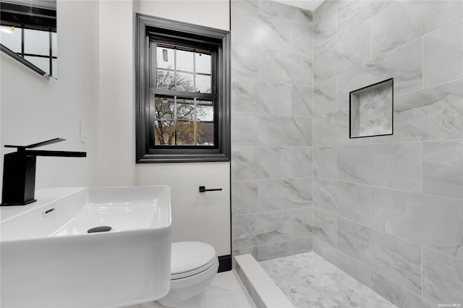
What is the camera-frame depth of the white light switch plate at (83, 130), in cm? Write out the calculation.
Edge pixels: (83, 119), (82, 142)
Physical span parallel to the image plane ≈ 13.8 cm
Span in pixels = √((83 - 82)² + (142 - 119)²) = 23 px
Focal length ≈ 210 px
Distance from the camera = focal length · physical span / span in pixels = 210 · 13.8 / 23 = 126.0 cm
